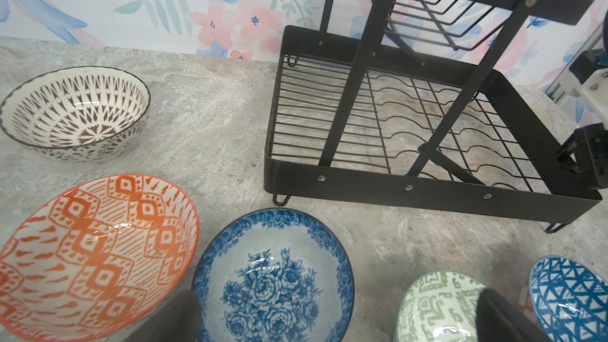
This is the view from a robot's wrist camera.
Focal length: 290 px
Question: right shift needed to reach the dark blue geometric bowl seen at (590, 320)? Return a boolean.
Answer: true

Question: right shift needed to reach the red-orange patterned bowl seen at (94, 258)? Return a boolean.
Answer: false

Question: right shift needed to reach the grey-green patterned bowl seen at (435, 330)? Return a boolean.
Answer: true

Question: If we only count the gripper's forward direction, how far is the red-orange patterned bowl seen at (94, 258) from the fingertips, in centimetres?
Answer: 11.2

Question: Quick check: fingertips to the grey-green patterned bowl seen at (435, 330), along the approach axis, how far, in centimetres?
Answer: 9.9

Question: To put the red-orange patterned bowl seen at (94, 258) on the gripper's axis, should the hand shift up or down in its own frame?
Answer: down

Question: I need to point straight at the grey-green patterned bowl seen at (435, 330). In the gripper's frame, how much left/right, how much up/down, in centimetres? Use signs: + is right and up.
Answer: [9.1, -17.4]

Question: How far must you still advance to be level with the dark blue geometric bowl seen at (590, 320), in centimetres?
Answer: 12.0

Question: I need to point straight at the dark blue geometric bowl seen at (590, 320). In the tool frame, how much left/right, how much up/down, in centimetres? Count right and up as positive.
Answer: [26.1, -19.6]

